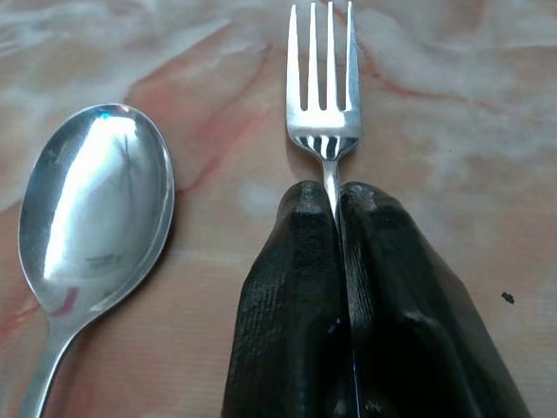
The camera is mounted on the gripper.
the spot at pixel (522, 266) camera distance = 9.6 cm.
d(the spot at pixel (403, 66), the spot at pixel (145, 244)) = 11.0 cm.
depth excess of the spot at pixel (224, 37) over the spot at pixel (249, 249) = 5.5 cm.
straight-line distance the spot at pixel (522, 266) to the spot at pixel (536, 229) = 1.3 cm.
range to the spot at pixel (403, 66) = 14.1 cm.
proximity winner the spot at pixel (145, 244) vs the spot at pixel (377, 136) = The spot at pixel (145, 244).
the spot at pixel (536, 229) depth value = 10.2 cm.
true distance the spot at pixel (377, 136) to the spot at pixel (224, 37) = 7.9 cm.
